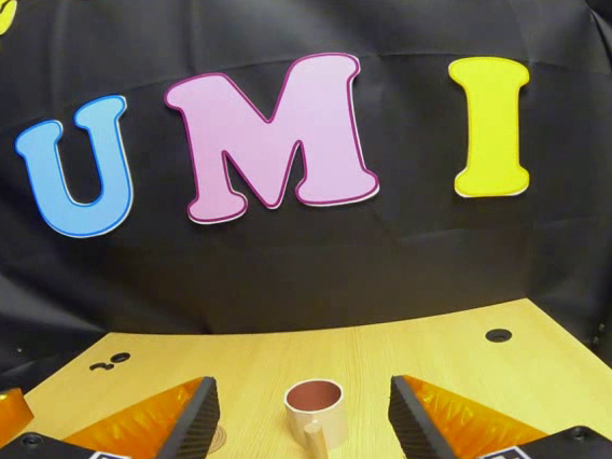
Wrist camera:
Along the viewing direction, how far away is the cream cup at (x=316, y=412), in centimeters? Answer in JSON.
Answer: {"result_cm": 33.7}
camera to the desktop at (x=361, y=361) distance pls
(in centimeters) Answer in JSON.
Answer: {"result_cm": 57.3}
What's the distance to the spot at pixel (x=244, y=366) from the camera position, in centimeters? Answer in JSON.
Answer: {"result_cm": 61.3}
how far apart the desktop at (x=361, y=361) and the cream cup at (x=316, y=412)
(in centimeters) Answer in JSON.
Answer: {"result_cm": 25.4}
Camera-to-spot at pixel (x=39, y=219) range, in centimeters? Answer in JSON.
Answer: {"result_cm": 62.6}
